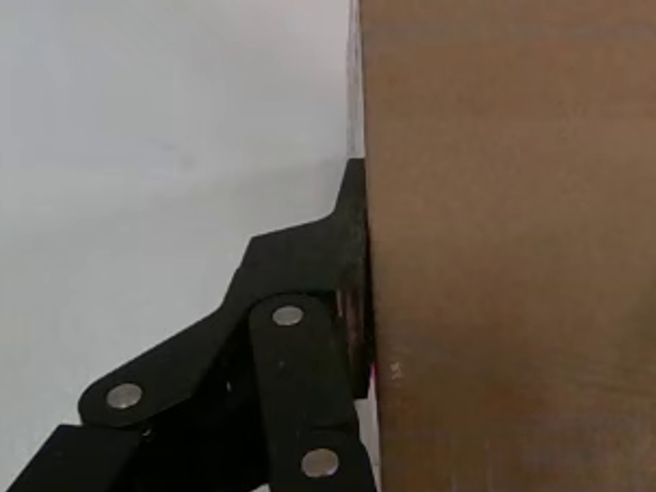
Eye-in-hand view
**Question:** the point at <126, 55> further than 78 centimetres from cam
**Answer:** No

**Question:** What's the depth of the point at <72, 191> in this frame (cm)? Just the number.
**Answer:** 37.6

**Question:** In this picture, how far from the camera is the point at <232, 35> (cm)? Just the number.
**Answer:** 38.9

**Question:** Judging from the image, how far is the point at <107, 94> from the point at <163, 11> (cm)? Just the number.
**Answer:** 4.1

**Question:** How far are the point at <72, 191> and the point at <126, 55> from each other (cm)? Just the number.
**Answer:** 5.9

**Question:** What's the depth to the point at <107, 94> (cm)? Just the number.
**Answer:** 38.4

